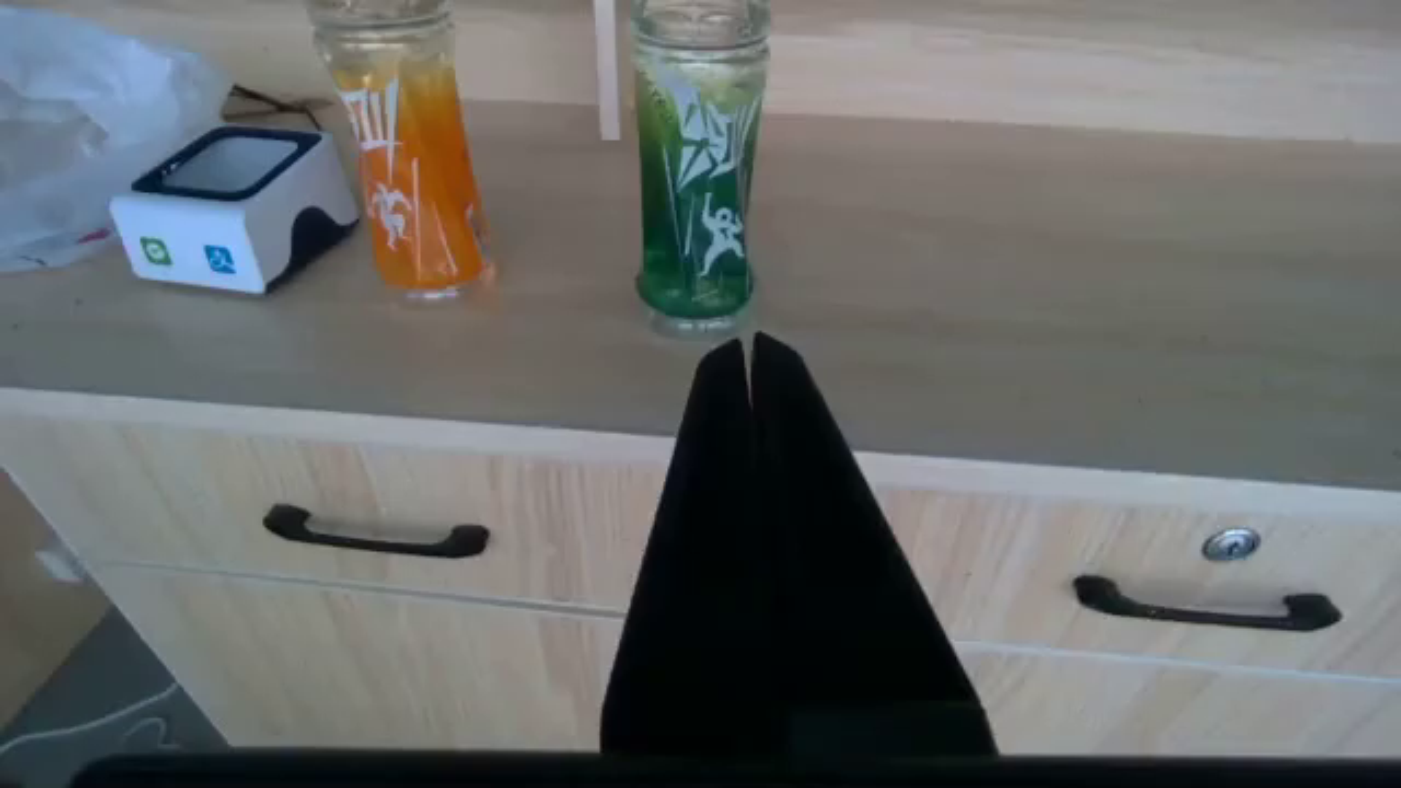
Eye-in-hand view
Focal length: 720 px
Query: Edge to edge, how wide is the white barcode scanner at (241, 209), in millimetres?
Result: Best guess: 143 mm.
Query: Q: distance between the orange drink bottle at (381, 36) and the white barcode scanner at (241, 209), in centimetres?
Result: That's roughly 15.0 cm.
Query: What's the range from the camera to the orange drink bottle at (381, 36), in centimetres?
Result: Around 34.2 cm.
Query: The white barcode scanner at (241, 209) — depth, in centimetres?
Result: It's 41.5 cm away.
